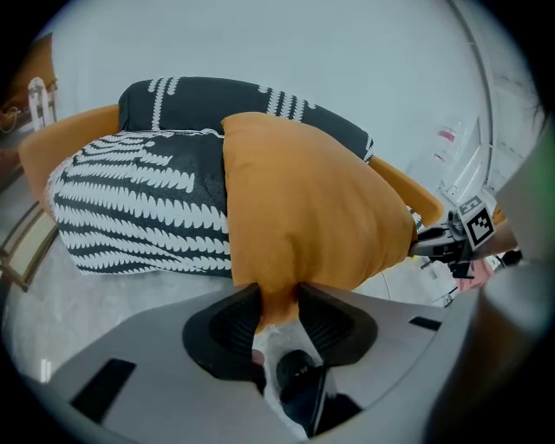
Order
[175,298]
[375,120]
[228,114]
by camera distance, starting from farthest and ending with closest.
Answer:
1. [375,120]
2. [228,114]
3. [175,298]

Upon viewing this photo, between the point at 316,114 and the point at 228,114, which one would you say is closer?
the point at 228,114

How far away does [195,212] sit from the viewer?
0.20 m

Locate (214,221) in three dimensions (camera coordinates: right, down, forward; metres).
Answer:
(-0.109, 0.004, 0.212)

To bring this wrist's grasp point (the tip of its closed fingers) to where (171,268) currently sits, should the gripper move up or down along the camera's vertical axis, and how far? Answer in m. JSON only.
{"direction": "down", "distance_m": 0.082}

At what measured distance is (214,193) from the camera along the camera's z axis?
216 mm

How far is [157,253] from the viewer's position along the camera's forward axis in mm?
245

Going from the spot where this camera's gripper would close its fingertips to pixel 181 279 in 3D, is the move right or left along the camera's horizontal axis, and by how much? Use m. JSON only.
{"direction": "left", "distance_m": 0.389}

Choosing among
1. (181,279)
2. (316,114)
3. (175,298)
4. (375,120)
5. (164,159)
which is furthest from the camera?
(375,120)

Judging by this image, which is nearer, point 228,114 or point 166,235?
point 166,235

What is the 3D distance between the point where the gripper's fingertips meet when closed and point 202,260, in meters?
0.24

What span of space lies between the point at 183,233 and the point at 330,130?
2.718 feet

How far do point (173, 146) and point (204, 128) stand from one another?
1.120 feet

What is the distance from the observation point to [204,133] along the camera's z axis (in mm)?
448

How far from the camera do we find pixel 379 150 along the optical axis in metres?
0.82

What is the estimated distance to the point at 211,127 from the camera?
523mm

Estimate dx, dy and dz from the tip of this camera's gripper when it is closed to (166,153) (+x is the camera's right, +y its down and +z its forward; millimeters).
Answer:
(-283, -217, 137)

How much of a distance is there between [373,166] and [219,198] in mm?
943

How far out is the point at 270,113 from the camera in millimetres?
545

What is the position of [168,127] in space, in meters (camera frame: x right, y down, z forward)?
(-0.557, -0.465, 0.469)

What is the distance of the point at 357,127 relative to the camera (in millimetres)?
672

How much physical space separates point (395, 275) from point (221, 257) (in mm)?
1085

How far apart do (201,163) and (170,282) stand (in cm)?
47.3

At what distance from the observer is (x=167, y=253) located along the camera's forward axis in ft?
0.79

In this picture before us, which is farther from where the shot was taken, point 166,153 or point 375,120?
point 375,120

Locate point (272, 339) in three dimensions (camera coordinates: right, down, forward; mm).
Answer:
(-20, 422, 366)

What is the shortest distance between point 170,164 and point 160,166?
21 millimetres
